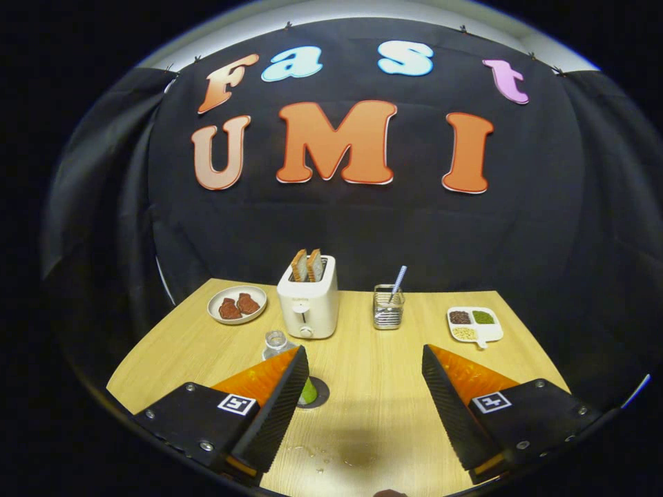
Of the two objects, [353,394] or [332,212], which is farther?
[332,212]

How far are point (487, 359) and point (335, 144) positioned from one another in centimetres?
73.3

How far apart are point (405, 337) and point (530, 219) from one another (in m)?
0.573

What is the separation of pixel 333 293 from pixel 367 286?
216 mm

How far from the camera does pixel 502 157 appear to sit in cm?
47.3

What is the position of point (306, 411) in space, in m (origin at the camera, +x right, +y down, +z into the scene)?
(-0.056, 0.311, 0.285)

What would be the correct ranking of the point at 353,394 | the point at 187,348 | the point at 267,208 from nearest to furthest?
the point at 353,394, the point at 187,348, the point at 267,208

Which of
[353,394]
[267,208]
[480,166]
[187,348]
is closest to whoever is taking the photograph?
[353,394]

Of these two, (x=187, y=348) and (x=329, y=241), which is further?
(x=329, y=241)

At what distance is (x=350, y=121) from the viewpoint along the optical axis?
21.20 inches

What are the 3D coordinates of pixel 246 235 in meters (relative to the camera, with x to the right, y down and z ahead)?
(-0.299, -0.056, 0.759)

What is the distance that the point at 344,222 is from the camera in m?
0.650

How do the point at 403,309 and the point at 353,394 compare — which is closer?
the point at 353,394

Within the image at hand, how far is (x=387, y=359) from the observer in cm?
41.1

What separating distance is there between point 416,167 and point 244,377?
62.5 centimetres

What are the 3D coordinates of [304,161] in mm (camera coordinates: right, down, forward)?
(-84, -288, 609)

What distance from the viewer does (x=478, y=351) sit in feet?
1.265

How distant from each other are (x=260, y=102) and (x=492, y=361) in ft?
3.486

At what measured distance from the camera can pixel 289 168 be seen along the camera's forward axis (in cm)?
62.9

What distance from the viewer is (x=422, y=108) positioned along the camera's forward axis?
1.583ft

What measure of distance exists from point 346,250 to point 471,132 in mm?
558

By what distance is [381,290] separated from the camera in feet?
1.864

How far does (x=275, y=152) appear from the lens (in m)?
0.623
